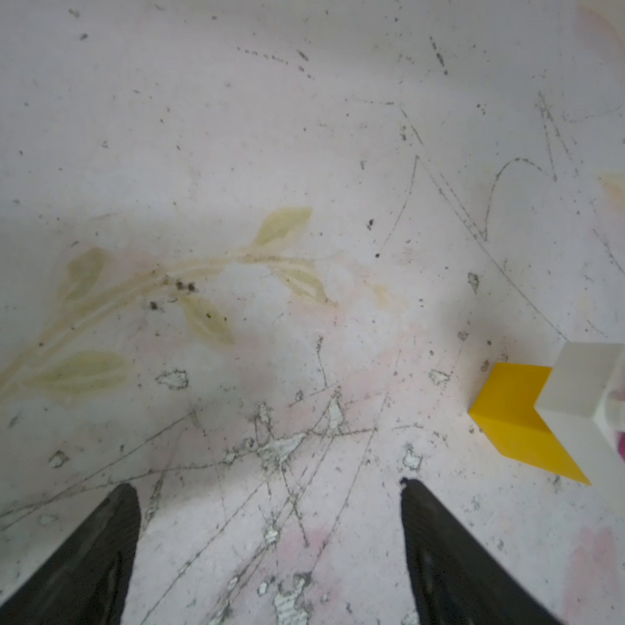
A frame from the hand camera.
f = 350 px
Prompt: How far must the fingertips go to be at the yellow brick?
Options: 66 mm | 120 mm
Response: 120 mm

